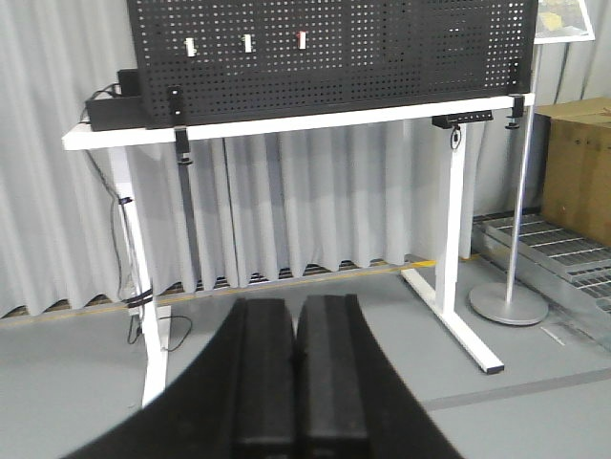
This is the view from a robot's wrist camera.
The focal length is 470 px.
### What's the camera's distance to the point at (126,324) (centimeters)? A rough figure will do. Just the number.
184

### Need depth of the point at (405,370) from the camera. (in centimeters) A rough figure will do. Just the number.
150

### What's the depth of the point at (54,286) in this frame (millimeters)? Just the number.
1940

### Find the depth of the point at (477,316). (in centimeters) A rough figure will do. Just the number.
177

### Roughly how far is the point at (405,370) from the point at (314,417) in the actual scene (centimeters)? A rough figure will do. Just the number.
154

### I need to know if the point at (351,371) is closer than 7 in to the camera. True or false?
true

